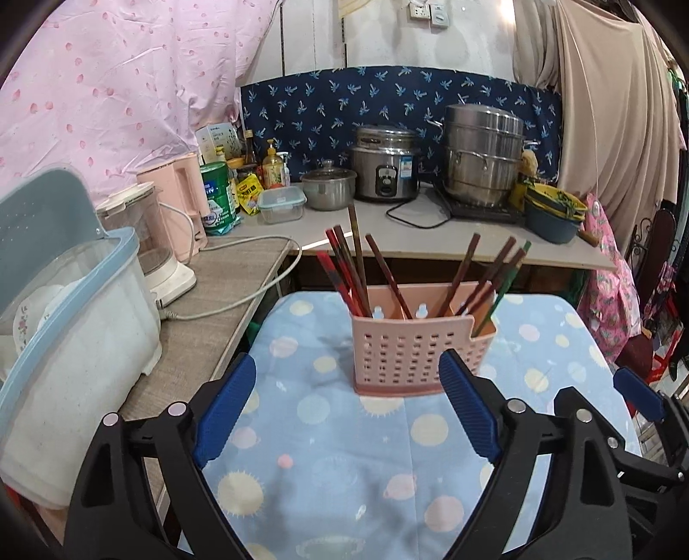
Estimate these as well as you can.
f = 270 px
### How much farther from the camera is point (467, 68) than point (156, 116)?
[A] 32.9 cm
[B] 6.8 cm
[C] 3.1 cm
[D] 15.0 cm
A

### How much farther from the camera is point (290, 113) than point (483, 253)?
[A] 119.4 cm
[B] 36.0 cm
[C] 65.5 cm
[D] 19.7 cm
B

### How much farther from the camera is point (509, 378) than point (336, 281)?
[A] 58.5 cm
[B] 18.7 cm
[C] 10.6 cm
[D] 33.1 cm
C

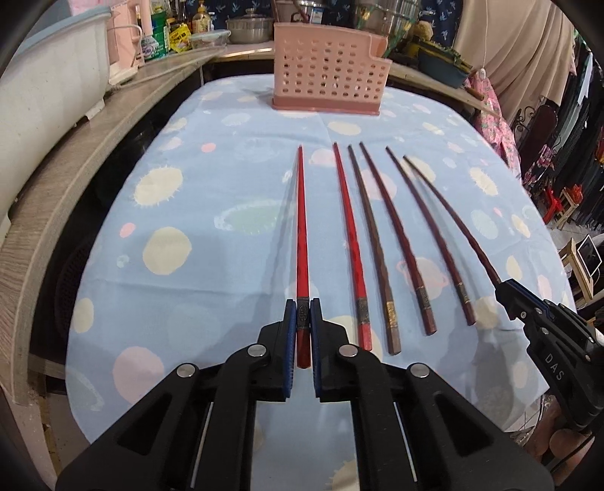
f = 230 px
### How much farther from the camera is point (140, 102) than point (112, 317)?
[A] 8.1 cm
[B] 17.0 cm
A

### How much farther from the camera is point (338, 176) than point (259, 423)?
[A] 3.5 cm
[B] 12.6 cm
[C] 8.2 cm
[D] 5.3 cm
B

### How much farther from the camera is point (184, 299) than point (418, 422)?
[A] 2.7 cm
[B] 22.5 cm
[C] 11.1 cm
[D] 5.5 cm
C

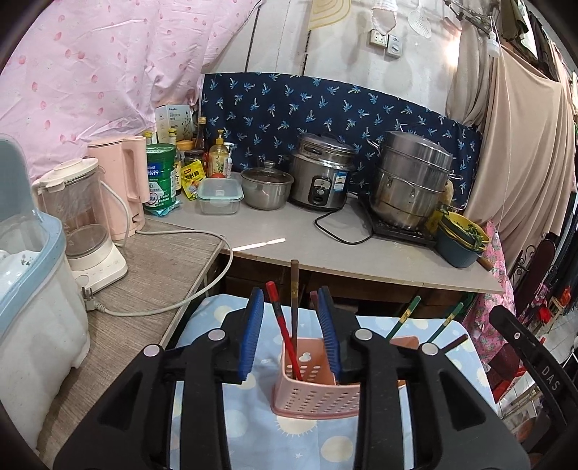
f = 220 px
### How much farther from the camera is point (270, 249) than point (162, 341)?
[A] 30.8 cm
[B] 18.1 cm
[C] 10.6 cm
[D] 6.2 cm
A

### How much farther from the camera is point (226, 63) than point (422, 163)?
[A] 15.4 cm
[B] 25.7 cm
B

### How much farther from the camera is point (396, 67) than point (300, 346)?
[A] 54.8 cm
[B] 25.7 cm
A

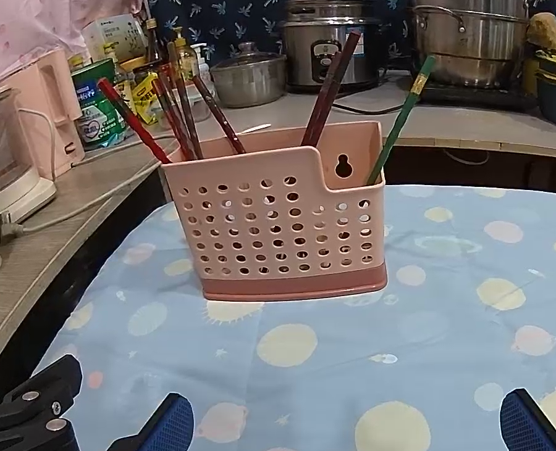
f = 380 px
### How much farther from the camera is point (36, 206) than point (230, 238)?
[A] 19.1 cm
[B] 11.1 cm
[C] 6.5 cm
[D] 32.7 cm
A

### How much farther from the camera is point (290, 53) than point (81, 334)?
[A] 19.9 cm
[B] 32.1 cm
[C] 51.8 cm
C

